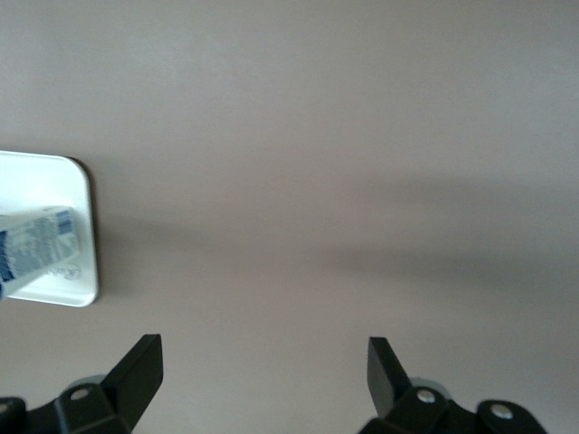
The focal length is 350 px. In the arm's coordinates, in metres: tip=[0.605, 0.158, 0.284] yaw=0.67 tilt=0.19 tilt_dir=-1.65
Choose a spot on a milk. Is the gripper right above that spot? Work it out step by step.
Milk: pixel (36, 245)
Where the gripper would land: (310, 209)
Offset right in the picture ≈ -0.341 m
Offset up in the picture ≈ -0.040 m
Picture right, in the arm's axes = (cos(yaw), sin(yaw)) = (cos(0.67), sin(0.67)) = (0.784, 0.621)
Picture up, in the arm's axes = (-sin(yaw), cos(yaw)) = (-0.621, 0.784)
Move = offset right × picture right + offset up × picture up = -0.341 × (0.784, 0.621) + (-0.040) × (-0.621, 0.784) = (-0.243, -0.243) m
Target = tip + move = (0.605, 0.158) + (-0.243, -0.243) = (0.362, -0.085) m
Length of the move = √((-0.243)² + (-0.243)²) = 0.344 m
Lined up (within 0.02 m)? 0.344 ≥ 0.02, so no
